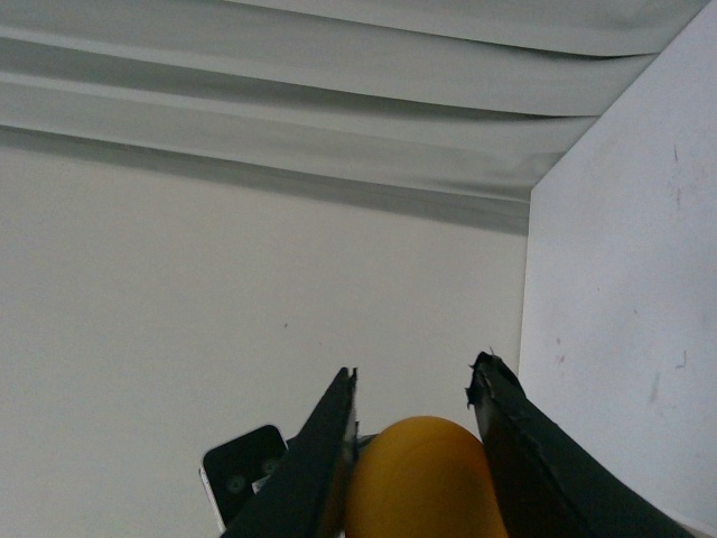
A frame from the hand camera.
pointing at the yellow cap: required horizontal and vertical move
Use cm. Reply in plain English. The alignment correction needed for the yellow cap in the tool frame is 0.4 centimeters to the right and 0.5 centimeters down.
